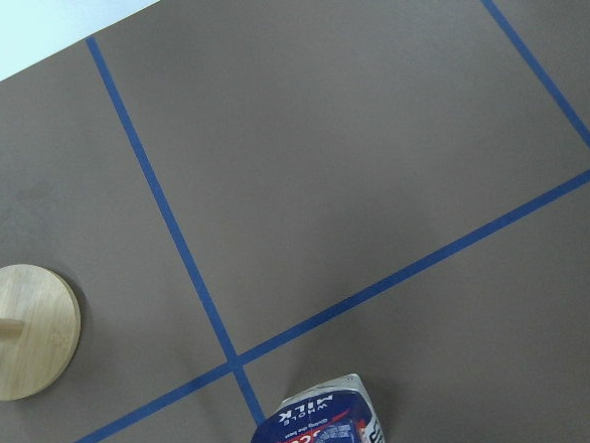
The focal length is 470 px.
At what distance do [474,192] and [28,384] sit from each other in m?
0.456

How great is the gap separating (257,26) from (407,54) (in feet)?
0.545

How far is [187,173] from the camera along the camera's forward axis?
1.586ft

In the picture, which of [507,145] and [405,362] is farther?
[507,145]

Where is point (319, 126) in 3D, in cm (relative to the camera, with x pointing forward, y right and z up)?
(48.0, 2.5, 9.8)

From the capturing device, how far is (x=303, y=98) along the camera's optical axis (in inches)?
19.25

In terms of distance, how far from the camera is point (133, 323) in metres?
0.453

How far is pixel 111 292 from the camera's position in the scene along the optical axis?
463 millimetres

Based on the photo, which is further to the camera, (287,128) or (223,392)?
(287,128)

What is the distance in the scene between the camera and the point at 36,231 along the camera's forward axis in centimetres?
48.6

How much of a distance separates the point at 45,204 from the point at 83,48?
18.3 cm

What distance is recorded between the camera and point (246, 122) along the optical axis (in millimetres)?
489

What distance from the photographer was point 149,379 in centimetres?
43.9

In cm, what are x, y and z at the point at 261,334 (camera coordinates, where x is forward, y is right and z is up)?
(43.8, -3.1, -10.6)

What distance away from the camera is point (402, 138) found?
1.533 ft

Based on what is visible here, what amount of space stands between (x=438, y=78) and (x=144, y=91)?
312mm

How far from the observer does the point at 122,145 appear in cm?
49.8

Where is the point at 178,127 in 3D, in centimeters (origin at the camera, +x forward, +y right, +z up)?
(49.7, -12.3, 10.0)

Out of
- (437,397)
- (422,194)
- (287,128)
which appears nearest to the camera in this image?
(437,397)

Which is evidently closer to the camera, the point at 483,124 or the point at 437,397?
the point at 437,397

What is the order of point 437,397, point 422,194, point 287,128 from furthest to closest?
point 287,128 > point 422,194 > point 437,397

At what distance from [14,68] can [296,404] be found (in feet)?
1.614

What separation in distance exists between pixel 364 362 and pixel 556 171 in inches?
10.13
